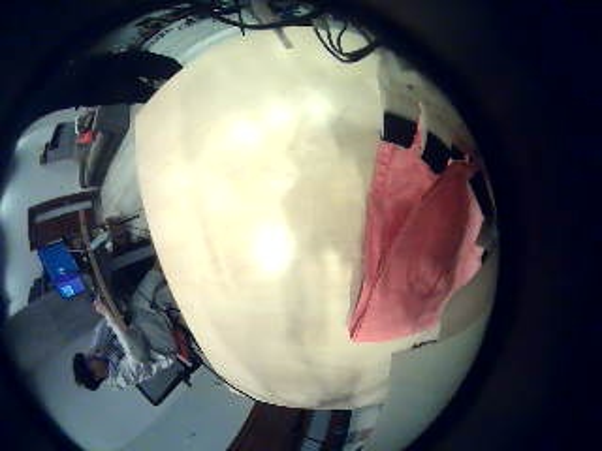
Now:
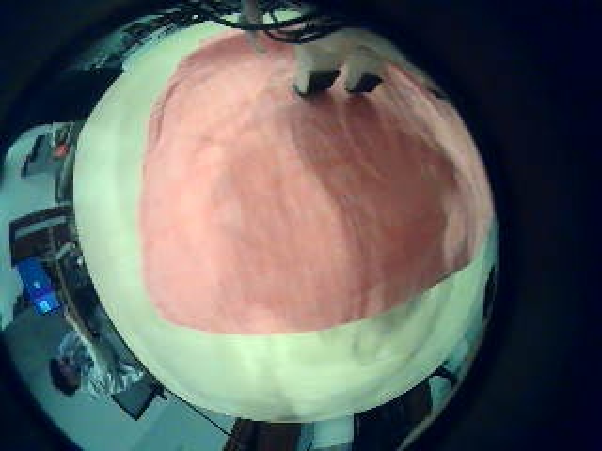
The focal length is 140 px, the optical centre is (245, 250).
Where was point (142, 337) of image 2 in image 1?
[252, 349]
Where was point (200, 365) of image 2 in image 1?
[319, 367]
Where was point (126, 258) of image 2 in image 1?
[295, 291]
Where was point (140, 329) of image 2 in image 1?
[257, 344]
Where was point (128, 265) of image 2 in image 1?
[294, 297]
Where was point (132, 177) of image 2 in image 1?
[340, 224]
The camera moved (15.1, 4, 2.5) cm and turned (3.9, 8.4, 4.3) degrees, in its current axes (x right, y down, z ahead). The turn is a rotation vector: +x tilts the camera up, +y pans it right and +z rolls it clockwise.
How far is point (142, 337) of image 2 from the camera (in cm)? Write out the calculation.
Match in image 1: (252, 349)
Lens distortion: too large to triangulate
Depth ~ 15.8 cm
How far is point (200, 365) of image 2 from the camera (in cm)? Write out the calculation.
Match in image 1: (319, 367)
Lens distortion: too large to triangulate
Depth ~ 12.9 cm
